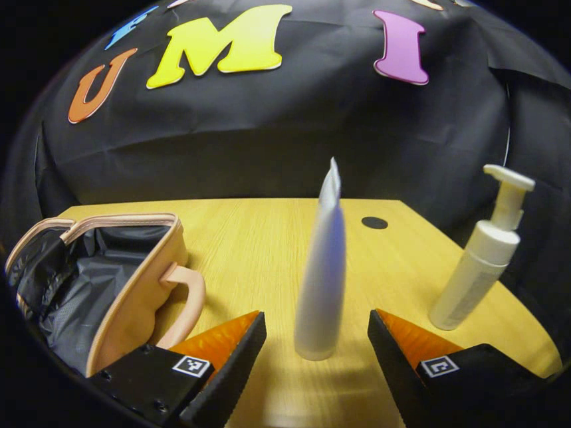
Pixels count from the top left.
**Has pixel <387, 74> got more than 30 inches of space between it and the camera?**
no

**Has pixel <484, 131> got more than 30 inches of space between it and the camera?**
no

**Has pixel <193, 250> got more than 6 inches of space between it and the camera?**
yes

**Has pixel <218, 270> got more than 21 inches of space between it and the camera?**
no

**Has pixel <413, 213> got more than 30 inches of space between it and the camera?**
no

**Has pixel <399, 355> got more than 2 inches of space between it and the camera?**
yes

